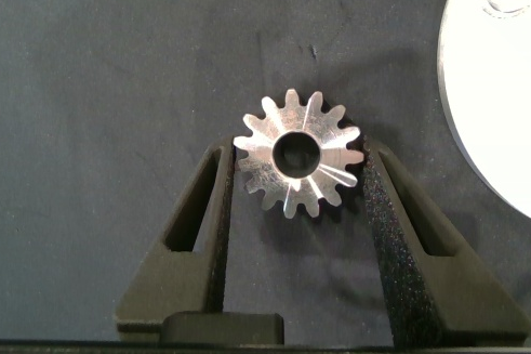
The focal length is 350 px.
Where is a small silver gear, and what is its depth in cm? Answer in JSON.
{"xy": [327, 170], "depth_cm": 11.9}
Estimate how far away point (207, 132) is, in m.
0.14
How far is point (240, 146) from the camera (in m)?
0.12
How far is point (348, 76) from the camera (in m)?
0.13
